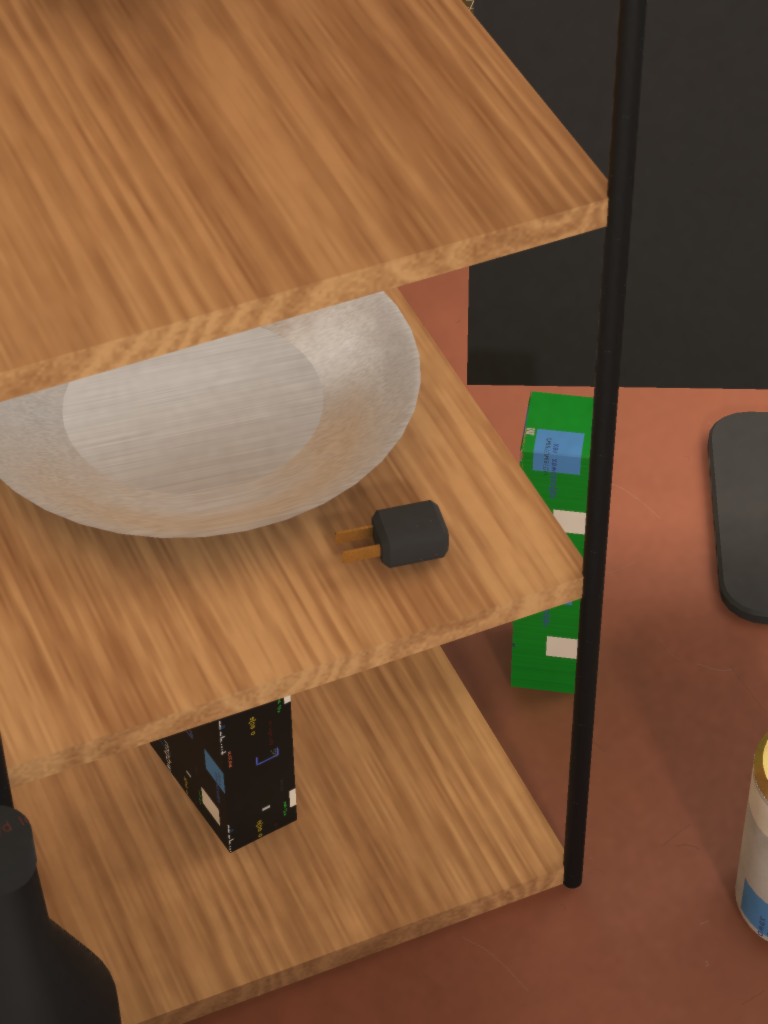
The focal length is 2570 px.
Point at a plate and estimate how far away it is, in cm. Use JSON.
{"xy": [220, 426], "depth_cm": 122.9}
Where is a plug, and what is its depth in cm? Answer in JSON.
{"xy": [400, 535], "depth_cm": 115.6}
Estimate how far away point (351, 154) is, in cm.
103.1
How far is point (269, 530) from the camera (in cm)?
118.5
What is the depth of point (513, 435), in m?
1.563
